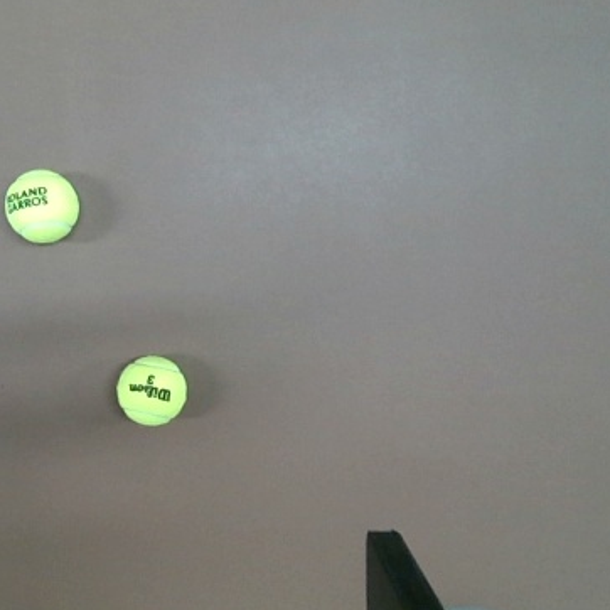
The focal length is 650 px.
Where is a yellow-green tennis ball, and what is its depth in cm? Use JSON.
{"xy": [39, 201], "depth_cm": 59.1}
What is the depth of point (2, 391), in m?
0.681
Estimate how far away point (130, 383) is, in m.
0.621
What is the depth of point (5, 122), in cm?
64.0
